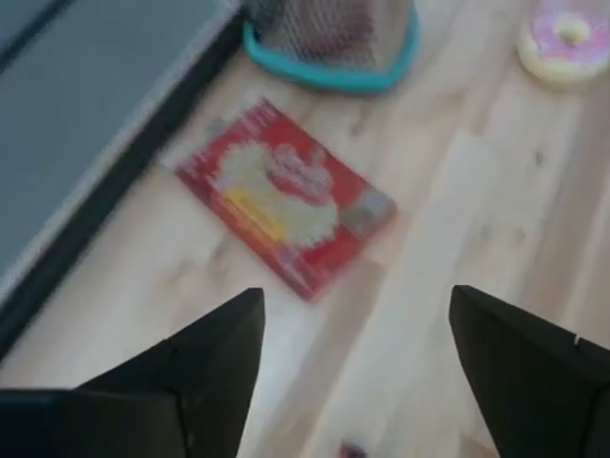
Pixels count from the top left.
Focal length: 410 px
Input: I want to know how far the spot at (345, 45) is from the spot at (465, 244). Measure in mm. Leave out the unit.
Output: 193
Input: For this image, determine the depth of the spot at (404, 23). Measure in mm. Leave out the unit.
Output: 366
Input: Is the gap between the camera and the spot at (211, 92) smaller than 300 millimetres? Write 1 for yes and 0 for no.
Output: 0
